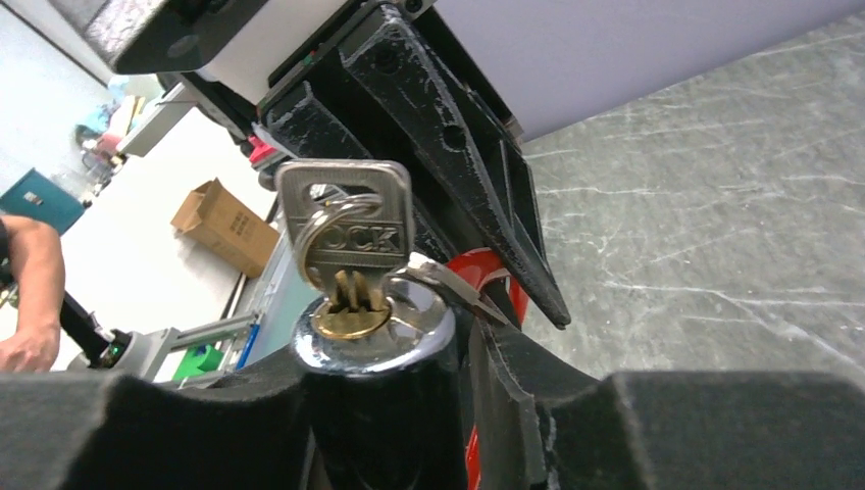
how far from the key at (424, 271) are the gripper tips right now About 5 cm
